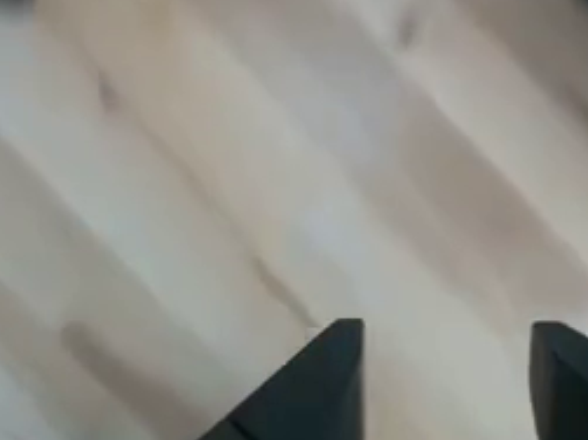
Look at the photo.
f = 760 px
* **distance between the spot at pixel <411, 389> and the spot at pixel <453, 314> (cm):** 3.5
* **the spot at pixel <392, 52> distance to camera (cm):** 28.7
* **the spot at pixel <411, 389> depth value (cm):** 30.3
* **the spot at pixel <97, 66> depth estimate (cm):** 31.3
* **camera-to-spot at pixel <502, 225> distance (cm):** 28.7
